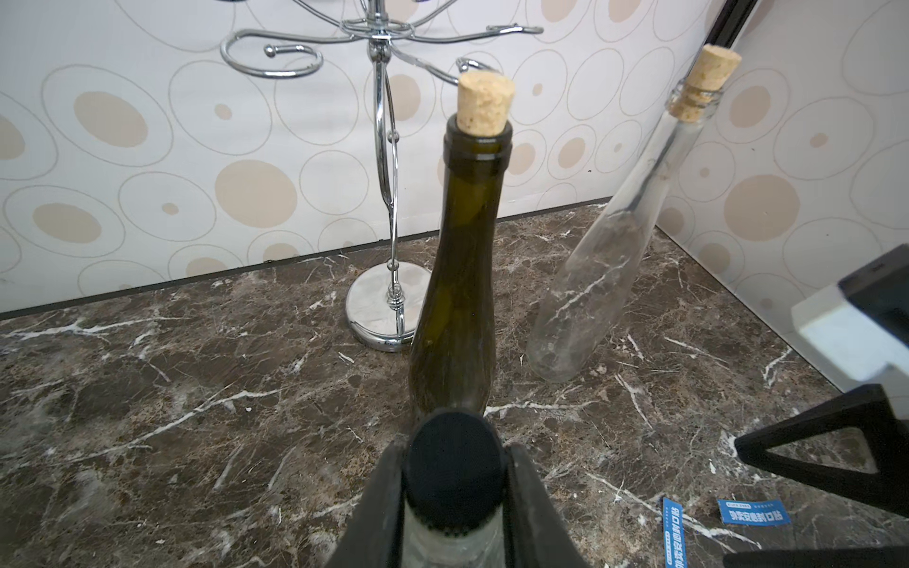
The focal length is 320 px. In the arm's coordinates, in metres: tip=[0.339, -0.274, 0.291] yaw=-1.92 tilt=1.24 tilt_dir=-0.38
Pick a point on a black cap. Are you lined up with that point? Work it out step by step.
Black cap: pixel (456, 456)
Spot straight below the gripper: (451, 462)
Offset right in the image ≈ -0.001 m
Offset up in the image ≈ -0.004 m
Image right, in the arm's axes = (cos(yaw), sin(yaw)) = (cos(-1.92), sin(-1.92)) = (-0.342, -0.940)
Image up, in the arm's axes = (-sin(yaw), cos(yaw)) = (0.940, -0.342)
Move = offset right * image right + offset up * image up = -0.001 * (-0.342, -0.940) + (-0.004) * (0.940, -0.342) = (-0.003, 0.002) m
Target = tip + move = (0.339, -0.274) + (-0.003, 0.002) = (0.336, -0.272) m
Length of the move = sqrt((-0.003)^2 + 0.002^2) = 0.004 m
Lined up (within 0.02 m)? 0.004 < 0.02, so yes
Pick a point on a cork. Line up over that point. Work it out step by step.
Cork: pixel (484, 89)
Spot straight below the gripper: (451, 462)
Offset right in the image ≈ 0.005 m
Offset up in the image ≈ 0.094 m
Image right, in the arm's axes = (cos(yaw), sin(yaw)) = (cos(-1.92), sin(-1.92)) = (-0.342, -0.940)
Image up, in the arm's axes = (-sin(yaw), cos(yaw)) = (0.940, -0.342)
Move = offset right * image right + offset up * image up = 0.005 * (-0.342, -0.940) + 0.094 * (0.940, -0.342) = (0.087, -0.037) m
Target = tip + move = (0.339, -0.274) + (0.087, -0.037) = (0.426, -0.311) m
Length of the move = sqrt(0.087^2 + (-0.037)^2) = 0.095 m
Lined up already (within 0.02 m)? 0.095 >= 0.02, so no
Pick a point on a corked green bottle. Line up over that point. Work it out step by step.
Corked green bottle: pixel (452, 351)
Spot straight below the gripper: (451, 462)
Offset right in the image ≈ 0.008 m
Offset up in the image ≈ 0.087 m
Image right, in the arm's axes = (cos(yaw), sin(yaw)) = (cos(-1.92), sin(-1.92)) = (-0.342, -0.940)
Image up, in the arm's axes = (-sin(yaw), cos(yaw)) = (0.940, -0.342)
Move = offset right * image right + offset up * image up = 0.008 * (-0.342, -0.940) + 0.087 * (0.940, -0.342) = (0.079, -0.037) m
Target = tip + move = (0.339, -0.274) + (0.079, -0.037) = (0.418, -0.311) m
Length of the move = sqrt(0.079^2 + (-0.037)^2) = 0.087 m
Lined up already (within 0.02 m)? 0.087 >= 0.02, so no
